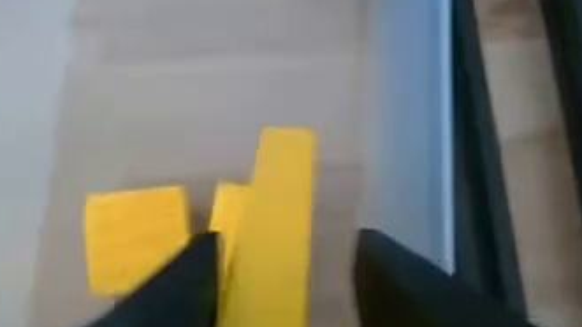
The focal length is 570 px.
**how far till the fingertips are even with the black frame rail at column 579, row 104**
The black frame rail at column 579, row 104 is 3.7 inches ahead.

**Along the viewing direction, how far away is the yellow bar at column 262, row 297?**
4.1 inches or so.

**left or right for the black frame rail at column 579, row 104**
Right, no doubt.

**What's the lateral misalignment of the yellow bar at column 262, row 297 relative to the jaws?**
For the yellow bar at column 262, row 297: 0.2 inches left.

